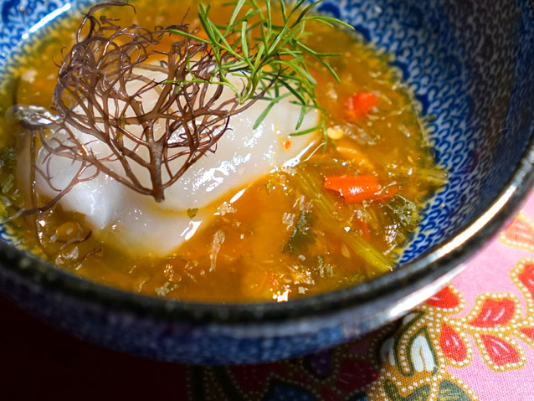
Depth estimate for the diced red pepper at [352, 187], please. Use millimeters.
Close to 246 mm.

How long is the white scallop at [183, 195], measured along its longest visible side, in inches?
My estimate is 2.3 in.

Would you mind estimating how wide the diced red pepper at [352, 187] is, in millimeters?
6 mm wide.

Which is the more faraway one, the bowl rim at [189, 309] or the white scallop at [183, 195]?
The white scallop sits farther back.

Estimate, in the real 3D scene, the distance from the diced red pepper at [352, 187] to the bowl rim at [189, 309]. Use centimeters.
Straight line: 7.2 cm.

